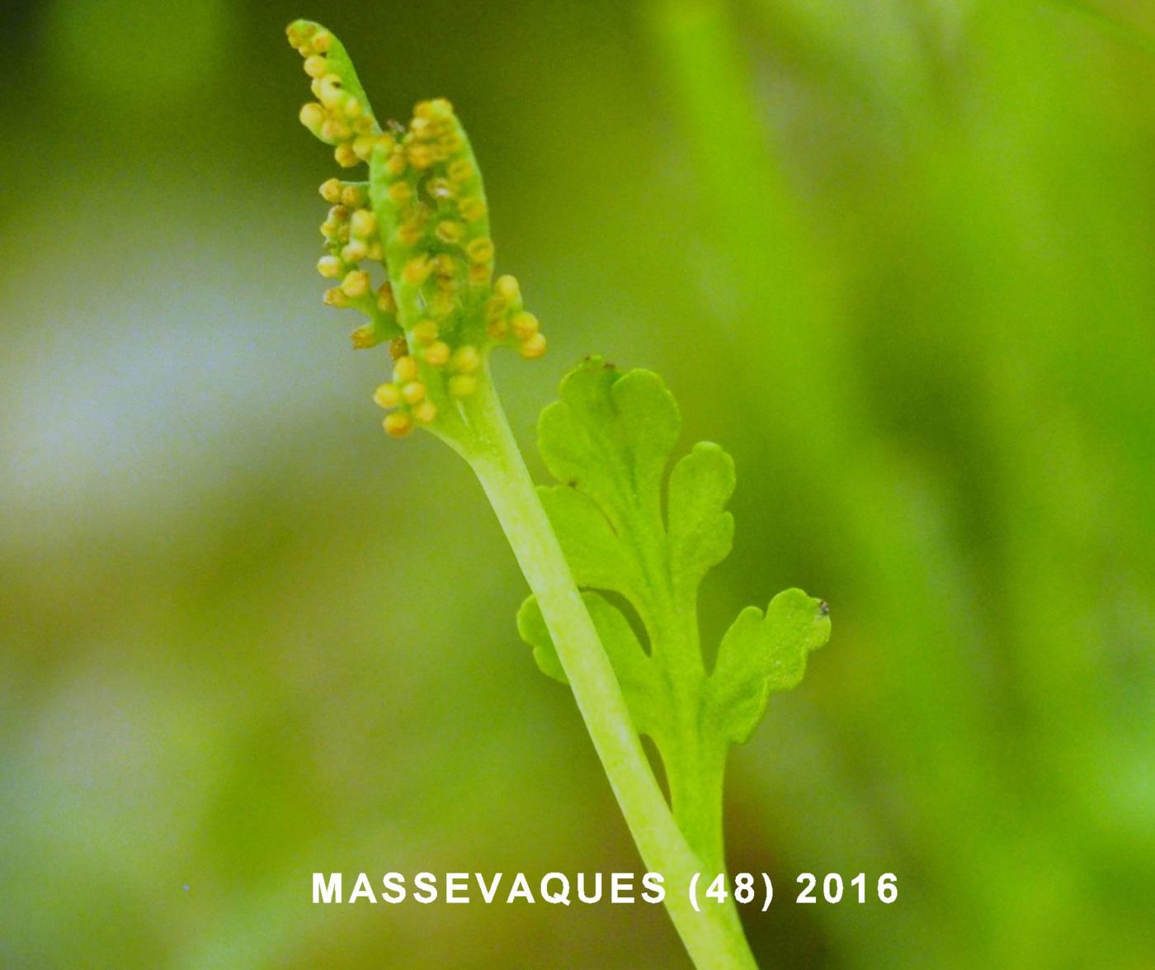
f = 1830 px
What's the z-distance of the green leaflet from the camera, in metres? Approx. 0.070 metres
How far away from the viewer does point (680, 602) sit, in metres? Approx. 0.069 metres
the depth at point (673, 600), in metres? Approx. 0.069 metres
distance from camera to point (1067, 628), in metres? Approx. 0.087 metres
